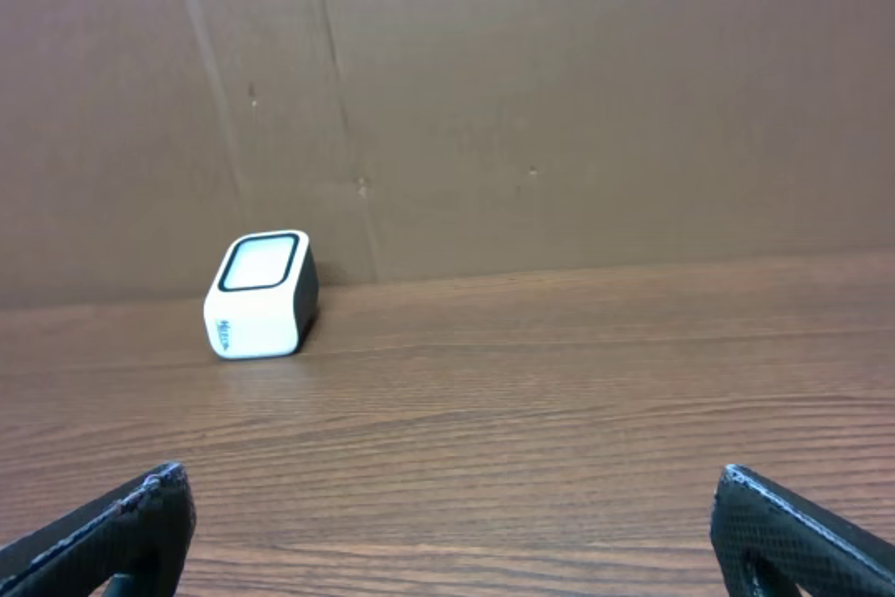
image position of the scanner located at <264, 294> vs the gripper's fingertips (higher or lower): Higher.
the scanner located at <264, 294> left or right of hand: Left.
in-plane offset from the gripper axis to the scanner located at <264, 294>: Left: 177 millimetres and down: 138 millimetres.
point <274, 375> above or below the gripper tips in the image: Above.
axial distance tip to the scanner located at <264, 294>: 390 millimetres.
